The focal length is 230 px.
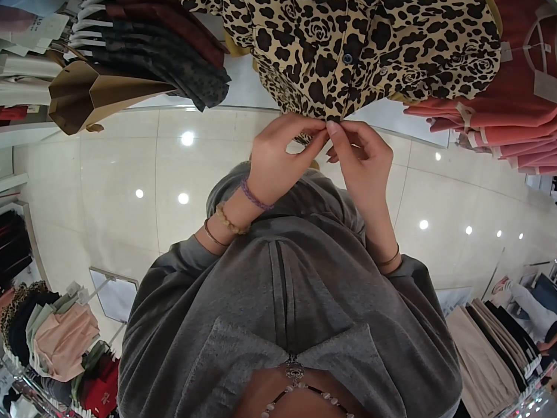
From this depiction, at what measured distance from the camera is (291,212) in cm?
36.0

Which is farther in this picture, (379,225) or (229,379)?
(379,225)

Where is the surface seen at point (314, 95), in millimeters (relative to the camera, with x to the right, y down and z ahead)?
(43, -135, 247)

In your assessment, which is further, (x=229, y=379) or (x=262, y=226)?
(x=262, y=226)

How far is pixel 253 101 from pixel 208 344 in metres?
1.283

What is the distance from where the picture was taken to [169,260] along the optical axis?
1.043ft

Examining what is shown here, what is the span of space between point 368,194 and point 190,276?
25.9cm

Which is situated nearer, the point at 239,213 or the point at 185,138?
the point at 239,213

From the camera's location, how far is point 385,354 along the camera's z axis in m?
0.159

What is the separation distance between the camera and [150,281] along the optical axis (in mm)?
280

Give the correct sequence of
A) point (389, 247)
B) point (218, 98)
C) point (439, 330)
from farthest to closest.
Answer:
1. point (218, 98)
2. point (389, 247)
3. point (439, 330)

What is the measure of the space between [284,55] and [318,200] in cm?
23.2

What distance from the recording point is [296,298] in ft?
0.649

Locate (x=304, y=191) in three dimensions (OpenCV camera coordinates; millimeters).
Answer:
(43, -30, 386)

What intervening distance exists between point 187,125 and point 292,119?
134.4 centimetres

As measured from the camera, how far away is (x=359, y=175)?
0.800 ft

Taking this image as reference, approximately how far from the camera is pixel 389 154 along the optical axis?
0.750 feet

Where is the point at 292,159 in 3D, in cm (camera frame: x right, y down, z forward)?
(1.6, -5.6, 25.8)

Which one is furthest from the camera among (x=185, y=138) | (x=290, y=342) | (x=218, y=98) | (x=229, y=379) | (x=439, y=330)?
(x=185, y=138)

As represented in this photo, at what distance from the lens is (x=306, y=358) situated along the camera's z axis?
0.496 feet

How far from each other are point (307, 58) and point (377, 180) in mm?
164

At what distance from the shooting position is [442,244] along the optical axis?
76.13 inches

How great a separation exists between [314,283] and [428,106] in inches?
25.77
